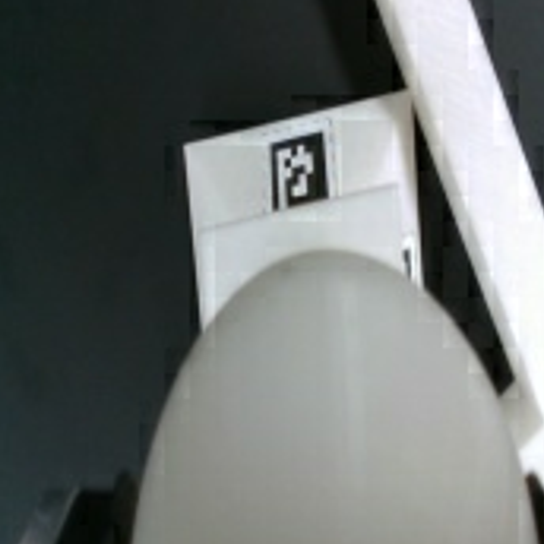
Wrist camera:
<question>Camera distance of the point at (74, 279)?
Options: 62.3 in | 16.4 in | 8.4 in | 32.0 in</question>
<answer>8.4 in</answer>
<question>Camera distance of the point at (415, 93)?
Options: 6.7 in | 3.6 in | 12.6 in | 1.9 in</question>
<answer>6.7 in</answer>
<question>Camera distance of the point at (128, 384)?
Options: 8.5 in | 16.1 in</question>
<answer>8.5 in</answer>
<question>Camera distance of the point at (460, 273)?
Options: 4.2 in | 7.6 in | 13.6 in</question>
<answer>7.6 in</answer>
<question>Camera distance of the point at (7, 49)?
Options: 16.2 in | 2.1 in | 8.2 in | 4.2 in</question>
<answer>8.2 in</answer>
<question>Camera distance of the point at (469, 286)?
Options: 7.6 in | 3.5 in | 1.6 in</question>
<answer>7.6 in</answer>
